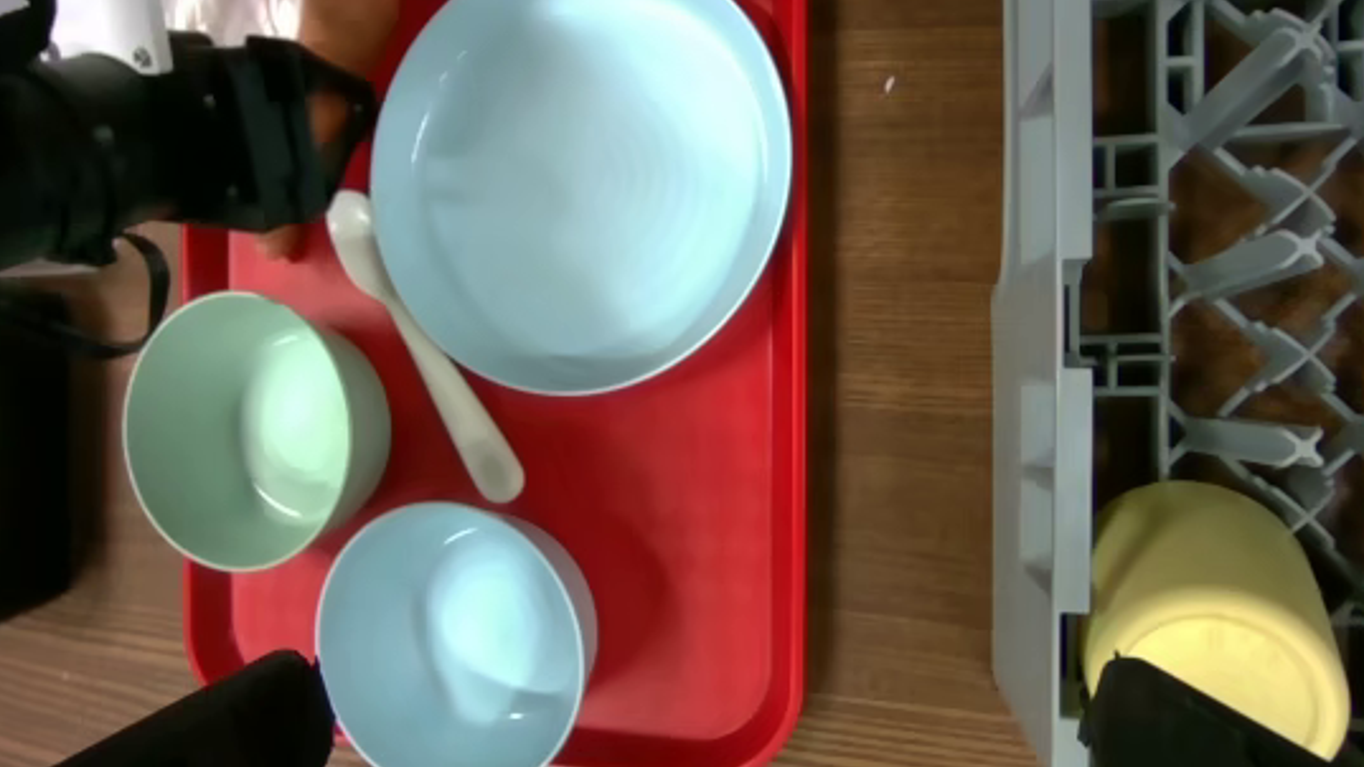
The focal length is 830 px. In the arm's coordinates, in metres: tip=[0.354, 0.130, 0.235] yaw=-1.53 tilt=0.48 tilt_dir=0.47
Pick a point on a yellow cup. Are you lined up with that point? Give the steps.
Yellow cup: at (1210, 608)
Going straight down, the gripper lands at: (836, 484)
Error right in the picture ≈ 0.099 m
Error up in the picture ≈ -0.017 m
Picture right, in the arm's axes = (cos(yaw), sin(yaw)) = (cos(-1.53), sin(-1.53)) = (0.041, -0.999)
Picture up, in the arm's axes = (-sin(yaw), cos(yaw)) = (0.999, 0.041)
Move = error right × picture right + error up × picture up = 0.099 × (0.041, -0.999) + (-0.017) × (0.999, 0.041) = (-0.013, -0.100) m
Target = tip + move = (0.354, 0.130) + (-0.013, -0.100) = (0.341, 0.030) m
Length of the move = √((-0.013)² + (-0.100)²) = 0.101 m
Lined up (within 0.02 m)? 0.101 ≥ 0.02, so no
